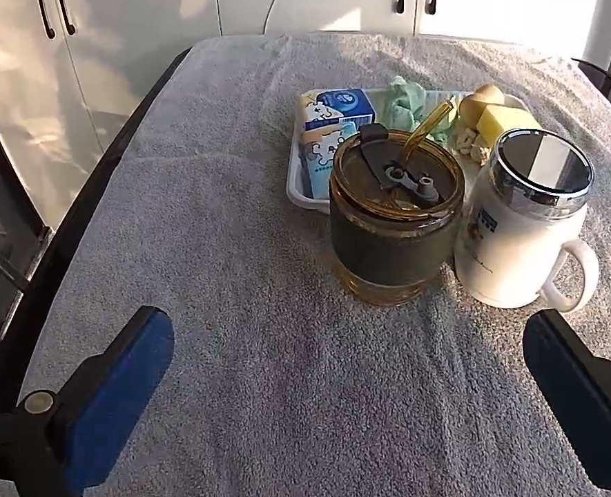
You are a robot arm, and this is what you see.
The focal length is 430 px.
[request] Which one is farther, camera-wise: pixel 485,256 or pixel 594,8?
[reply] pixel 594,8
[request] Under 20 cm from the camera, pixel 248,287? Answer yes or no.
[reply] no
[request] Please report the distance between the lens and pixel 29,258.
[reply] 125.9 cm
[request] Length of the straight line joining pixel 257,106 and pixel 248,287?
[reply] 27.2 cm
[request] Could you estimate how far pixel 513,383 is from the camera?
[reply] 26.9 cm
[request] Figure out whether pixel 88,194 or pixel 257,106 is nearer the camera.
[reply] pixel 88,194
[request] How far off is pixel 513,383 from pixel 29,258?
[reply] 148.3 cm
